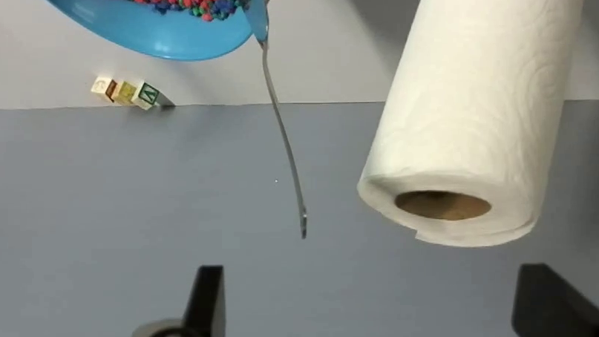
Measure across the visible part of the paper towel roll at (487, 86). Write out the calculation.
Real span ~ 8.4 cm
Edge pixels: (398, 67), (563, 102)
Span in the image = sqrt((563 - 398)**2 + (102 - 67)**2) = 169 px
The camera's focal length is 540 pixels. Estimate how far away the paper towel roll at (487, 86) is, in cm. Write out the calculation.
Depth = focal length * real span / span in the image = 540 * 8.4 / 169 = 26.8 cm
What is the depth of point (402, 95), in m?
0.286
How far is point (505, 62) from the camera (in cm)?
26.1
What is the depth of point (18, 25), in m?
0.867
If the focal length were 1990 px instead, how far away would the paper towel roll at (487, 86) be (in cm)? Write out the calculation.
Depth = focal length * real span / span in the image = 1990 * 8.4 / 169 = 98.9 cm
